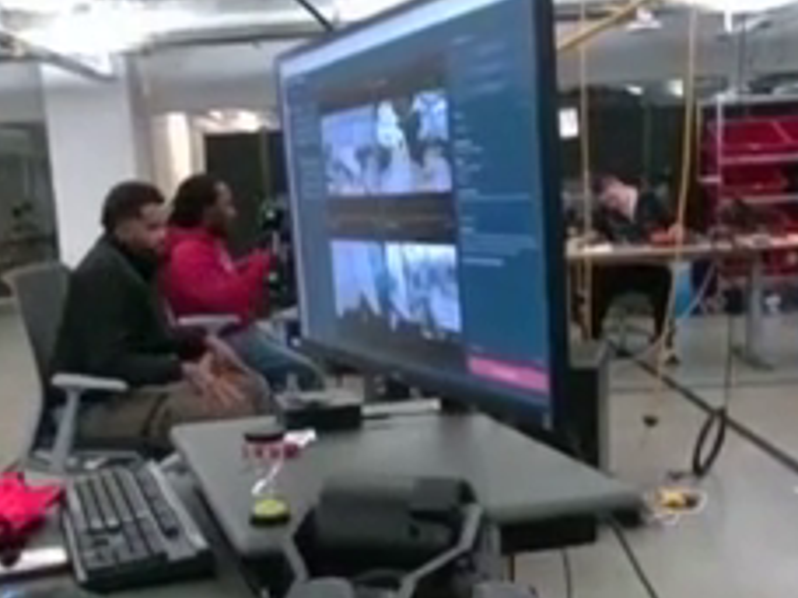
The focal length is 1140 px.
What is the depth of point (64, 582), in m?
1.29
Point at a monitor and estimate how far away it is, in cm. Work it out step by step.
Pixel: (418, 92)
Opposite edges: (412, 2), (437, 393)
Size in the image = sqrt((437 - 412)^2 + (393 - 2)^2) = 392 px
True size: about 41.6 cm
Depth = focal length * true size / size in the image = 1140 * 41.6 / 392 = 121.0 cm
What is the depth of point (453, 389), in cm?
123.9
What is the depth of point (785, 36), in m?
5.83
